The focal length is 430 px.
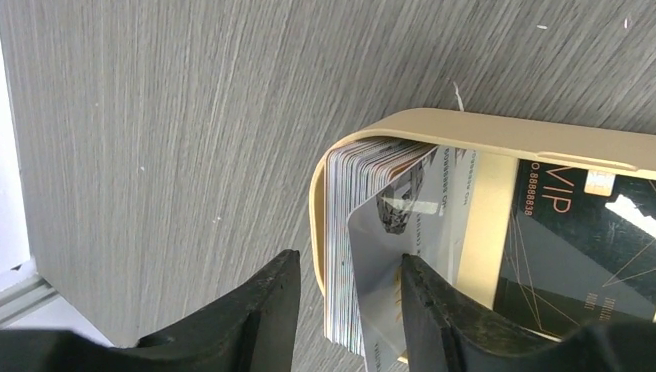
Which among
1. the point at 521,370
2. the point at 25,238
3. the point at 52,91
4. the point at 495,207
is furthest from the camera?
the point at 25,238

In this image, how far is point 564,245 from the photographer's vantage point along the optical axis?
0.530 ft

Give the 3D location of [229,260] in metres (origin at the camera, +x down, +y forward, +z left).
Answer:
(0.051, 0.298, 0.067)

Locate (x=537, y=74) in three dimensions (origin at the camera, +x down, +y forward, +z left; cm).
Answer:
(-4.0, 15.1, -7.5)

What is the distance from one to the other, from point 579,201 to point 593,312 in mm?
49

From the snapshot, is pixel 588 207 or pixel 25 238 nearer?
pixel 588 207

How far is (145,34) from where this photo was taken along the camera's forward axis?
0.258 meters

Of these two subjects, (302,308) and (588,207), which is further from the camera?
(302,308)

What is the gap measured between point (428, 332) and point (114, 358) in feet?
0.199

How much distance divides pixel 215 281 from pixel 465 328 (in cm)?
26.7

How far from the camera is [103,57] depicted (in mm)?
288

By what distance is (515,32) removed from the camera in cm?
15.0

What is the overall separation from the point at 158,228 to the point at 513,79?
273 mm

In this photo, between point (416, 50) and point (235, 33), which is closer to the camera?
point (416, 50)

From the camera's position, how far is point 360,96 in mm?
194

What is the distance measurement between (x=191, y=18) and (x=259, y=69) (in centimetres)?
4.9

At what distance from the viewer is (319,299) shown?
26.6cm

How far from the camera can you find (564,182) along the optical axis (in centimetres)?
15.4

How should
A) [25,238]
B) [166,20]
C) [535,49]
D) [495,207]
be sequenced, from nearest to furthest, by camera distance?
[535,49] → [495,207] → [166,20] → [25,238]

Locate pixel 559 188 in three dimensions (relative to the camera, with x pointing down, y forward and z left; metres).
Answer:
(0.001, 0.156, -0.087)

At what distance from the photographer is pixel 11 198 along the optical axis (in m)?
0.471

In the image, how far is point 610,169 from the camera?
0.369 ft

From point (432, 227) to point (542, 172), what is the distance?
0.153 ft
